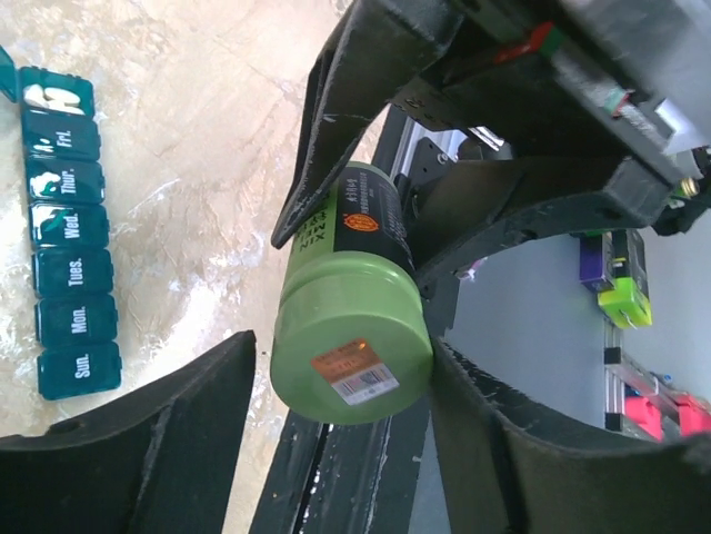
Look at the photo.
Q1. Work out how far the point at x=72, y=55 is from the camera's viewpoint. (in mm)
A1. 301

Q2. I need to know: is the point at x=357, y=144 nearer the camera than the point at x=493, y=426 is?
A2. no

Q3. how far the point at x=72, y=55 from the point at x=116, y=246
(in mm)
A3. 140

